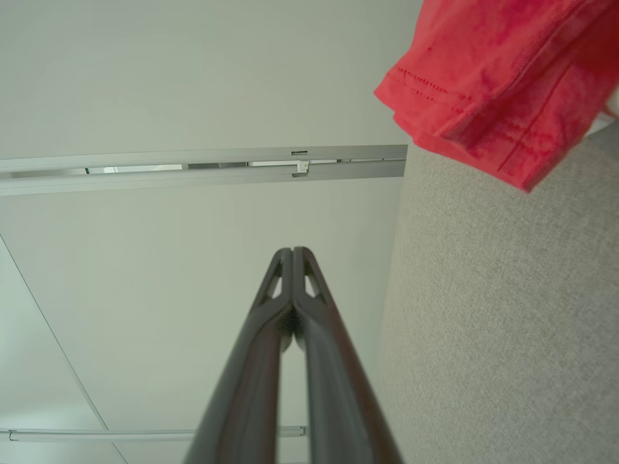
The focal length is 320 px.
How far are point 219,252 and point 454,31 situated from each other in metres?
0.40

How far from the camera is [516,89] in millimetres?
97

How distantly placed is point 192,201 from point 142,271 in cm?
13.3

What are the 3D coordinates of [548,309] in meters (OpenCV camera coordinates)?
(0.112, 0.036, 0.157)

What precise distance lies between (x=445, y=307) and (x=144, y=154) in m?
0.39

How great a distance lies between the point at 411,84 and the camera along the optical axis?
0.374 feet

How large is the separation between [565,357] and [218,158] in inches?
15.46

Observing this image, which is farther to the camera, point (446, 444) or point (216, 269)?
point (216, 269)

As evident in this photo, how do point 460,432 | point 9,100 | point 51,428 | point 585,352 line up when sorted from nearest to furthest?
1. point 585,352
2. point 460,432
3. point 9,100
4. point 51,428

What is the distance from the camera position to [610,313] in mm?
129

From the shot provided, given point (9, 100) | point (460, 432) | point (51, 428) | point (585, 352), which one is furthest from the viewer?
point (51, 428)

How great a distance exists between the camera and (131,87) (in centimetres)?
35.7

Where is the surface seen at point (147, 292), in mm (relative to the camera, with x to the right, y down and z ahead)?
(-249, 94, 470)

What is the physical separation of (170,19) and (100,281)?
38.7cm

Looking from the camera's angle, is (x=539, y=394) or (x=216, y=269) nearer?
(x=539, y=394)

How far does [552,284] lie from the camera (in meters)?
0.15

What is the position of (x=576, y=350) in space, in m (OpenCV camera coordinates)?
(0.116, 0.052, 0.145)

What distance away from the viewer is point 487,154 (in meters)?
0.11

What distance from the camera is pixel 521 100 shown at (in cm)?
10.0

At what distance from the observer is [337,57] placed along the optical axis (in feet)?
1.37

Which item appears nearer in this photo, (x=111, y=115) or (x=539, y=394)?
(x=539, y=394)

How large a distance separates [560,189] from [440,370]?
0.17 m

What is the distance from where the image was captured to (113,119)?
36.4cm
